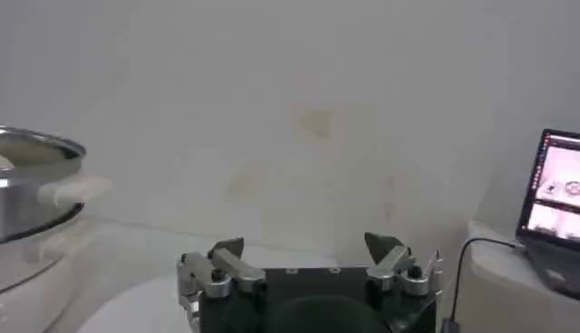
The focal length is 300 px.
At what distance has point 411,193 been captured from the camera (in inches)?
28.66

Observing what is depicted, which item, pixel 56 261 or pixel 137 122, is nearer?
pixel 56 261

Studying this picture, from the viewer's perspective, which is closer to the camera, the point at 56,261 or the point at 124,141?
the point at 56,261

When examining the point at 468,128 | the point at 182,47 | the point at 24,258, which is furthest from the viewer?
the point at 468,128

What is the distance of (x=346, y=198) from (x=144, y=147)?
482mm

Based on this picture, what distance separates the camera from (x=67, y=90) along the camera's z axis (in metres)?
0.621

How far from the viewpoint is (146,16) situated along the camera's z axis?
60.4 centimetres

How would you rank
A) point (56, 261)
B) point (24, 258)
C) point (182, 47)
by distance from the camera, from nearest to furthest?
point (24, 258) < point (56, 261) < point (182, 47)

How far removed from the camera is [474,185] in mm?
733

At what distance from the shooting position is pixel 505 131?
706mm

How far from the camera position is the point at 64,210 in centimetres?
34.8

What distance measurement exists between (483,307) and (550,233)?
0.249 m

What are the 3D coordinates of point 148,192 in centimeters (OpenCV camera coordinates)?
(-33.3, 5.0, 68.0)

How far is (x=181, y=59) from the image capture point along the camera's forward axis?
62.6 centimetres

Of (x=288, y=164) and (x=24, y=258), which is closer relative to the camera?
(x=24, y=258)

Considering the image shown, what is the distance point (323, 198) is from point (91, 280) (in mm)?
483

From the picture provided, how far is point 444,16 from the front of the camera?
25.09 inches

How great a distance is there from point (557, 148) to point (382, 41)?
416 mm

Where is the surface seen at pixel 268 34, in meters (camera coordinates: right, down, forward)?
(-0.050, -0.289, 0.627)

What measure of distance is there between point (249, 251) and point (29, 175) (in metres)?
0.463

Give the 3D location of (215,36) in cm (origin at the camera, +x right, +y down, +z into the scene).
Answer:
(-16.2, -28.3, 62.1)

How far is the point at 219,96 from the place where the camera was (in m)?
0.648

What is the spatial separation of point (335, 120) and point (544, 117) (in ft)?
1.669
